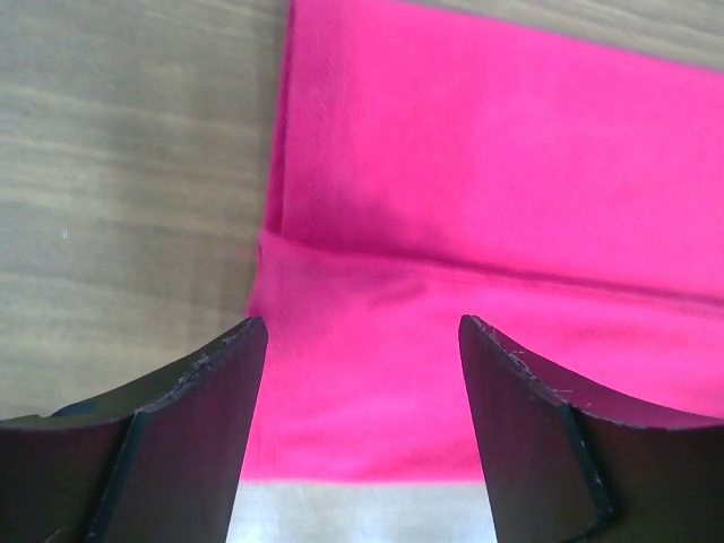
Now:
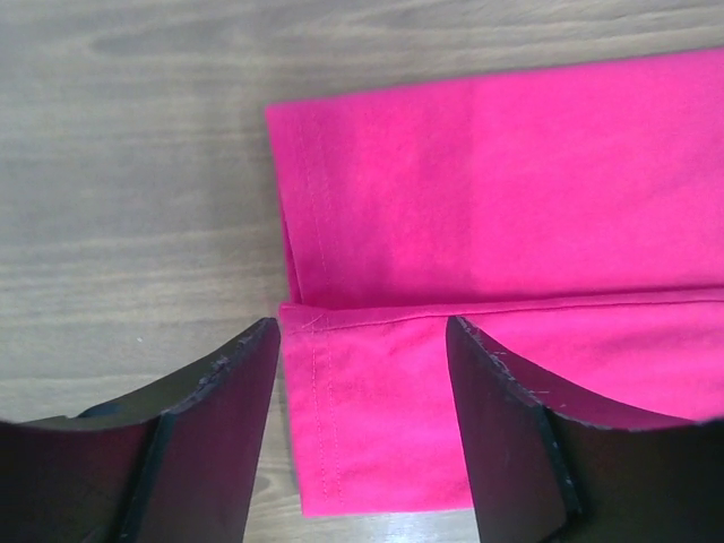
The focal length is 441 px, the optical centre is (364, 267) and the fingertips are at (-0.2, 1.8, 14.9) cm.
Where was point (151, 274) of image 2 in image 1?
[101, 154]
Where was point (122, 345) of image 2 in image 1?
[37, 237]
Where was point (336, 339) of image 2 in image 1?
[313, 281]
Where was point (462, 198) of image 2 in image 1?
[475, 149]
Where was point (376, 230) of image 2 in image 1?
[380, 161]
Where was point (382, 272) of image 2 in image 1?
[377, 212]
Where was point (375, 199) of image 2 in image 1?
[388, 127]
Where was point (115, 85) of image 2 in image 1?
out of view
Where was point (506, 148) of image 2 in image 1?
[527, 110]
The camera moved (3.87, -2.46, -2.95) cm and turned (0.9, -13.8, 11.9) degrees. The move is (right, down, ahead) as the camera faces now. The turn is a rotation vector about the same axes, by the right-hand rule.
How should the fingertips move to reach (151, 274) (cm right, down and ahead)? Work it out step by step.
Match in image 1: (101, 154)
Lens distortion: small
Corrected for the turn = (101, 154) rotated by (-0.9, 13.8, -11.9) degrees = (215, 213)
Shift in x = 215 − 151 = 64 px
Pixels from centre = 215 − 364 = -149 px
Depth = (focal length × move right − pixels from centre × move ahead) ÷ shift = (441 × 3.87 − (-149) × (-2.95)) ÷ 64 = (1706.67 − 439.55) ÷ 64 = 1267.12 ÷ 64 = 19.8 cm
Right of the camera = (x − centre x) × depth ÷ focal length = (151 − 364) × 19.8 ÷ 441 = -9.6 cm
Down from the camera = (y − centre y) × depth ÷ focal length = (274 − 267) × 19.8 ÷ 441 = 0.3 cm
From the fingertips = (right, down, depth) − fingertips = (-9.6, 0.3, 19.8) − (-0.2, 1.8, 14.9) = (-9.4, -1.5, 4.9) cm
Would closing now pinch that exact spot? no
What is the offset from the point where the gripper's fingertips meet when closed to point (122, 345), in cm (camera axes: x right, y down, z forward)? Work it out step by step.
Match in image 1: (37, 237)
Lens distortion: small
Corrected for the turn = (37, 237) rotated by (-0.9, 13.8, -11.9) degrees = (180, 297)
Shift in x = 180 − 122 = 58 px
Pixels from centre = 180 − 364 = -184 px
Depth = (focal length × move right − pixels from centre × move ahead) ÷ shift = (441 × 3.87 − (-184) × (-2.95)) ÷ 58 = (1706.67 − 542.8) ÷ 58 = 1163.87 ÷ 58 = 20.1 cm
Right of the camera = (x − centre x) × depth ÷ focal length = (122 − 364) × 20.1 ÷ 441 = -11.0 cm
Down from the camera = (y − centre y) × depth ÷ focal length = (345 − 267) × 20.1 ÷ 441 = 3.6 cm
From the fingertips = (right, down, depth) − fingertips = (-11.0, 3.6, 20.1) − (-0.2, 1.8, 14.9) = (-10.8, 1.8, 5.2) cm
Would closing now pinch that exact spot? no
